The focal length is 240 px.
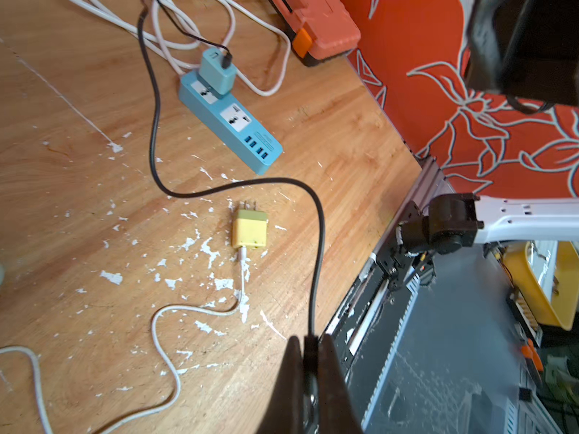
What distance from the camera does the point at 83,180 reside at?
279 mm

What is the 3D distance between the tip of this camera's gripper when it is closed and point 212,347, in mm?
232

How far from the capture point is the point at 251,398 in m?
0.291

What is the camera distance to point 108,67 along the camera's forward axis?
0.324 metres

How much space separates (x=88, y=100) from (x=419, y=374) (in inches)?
24.25

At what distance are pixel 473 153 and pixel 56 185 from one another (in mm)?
801

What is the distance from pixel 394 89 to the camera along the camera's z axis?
2.093 ft

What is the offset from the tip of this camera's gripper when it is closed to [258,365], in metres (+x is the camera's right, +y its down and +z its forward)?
(-0.044, 0.120, 0.208)

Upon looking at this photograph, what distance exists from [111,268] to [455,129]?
0.744 metres

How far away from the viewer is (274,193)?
1.262ft

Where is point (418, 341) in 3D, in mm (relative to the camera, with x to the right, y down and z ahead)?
(241, 215, 438)

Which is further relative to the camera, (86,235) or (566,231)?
(566,231)

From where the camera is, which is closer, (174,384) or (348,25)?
(174,384)

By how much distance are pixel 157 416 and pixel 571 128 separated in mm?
826

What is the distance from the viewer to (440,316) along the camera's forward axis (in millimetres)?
485

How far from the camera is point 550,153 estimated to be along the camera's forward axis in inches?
19.66

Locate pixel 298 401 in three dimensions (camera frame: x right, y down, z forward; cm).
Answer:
(0.3, 4.7, 6.7)

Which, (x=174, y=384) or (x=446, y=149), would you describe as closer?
(x=174, y=384)

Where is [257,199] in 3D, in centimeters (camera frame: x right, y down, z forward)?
(-4.6, -2.6, 36.8)

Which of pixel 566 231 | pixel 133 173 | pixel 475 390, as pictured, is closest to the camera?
pixel 133 173

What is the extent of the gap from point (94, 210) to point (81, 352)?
0.128 m

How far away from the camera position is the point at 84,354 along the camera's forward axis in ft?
0.793

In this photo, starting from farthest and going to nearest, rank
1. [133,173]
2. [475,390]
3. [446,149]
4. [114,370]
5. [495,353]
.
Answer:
[446,149]
[495,353]
[475,390]
[133,173]
[114,370]

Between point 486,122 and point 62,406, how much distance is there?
824 millimetres

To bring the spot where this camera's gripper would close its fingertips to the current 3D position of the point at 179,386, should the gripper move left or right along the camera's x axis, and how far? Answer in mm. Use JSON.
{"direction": "left", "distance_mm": 117}

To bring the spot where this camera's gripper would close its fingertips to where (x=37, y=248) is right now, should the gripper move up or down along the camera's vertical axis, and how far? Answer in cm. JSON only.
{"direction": "up", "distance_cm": 2.1}

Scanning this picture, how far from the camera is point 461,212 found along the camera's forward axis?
0.378 meters
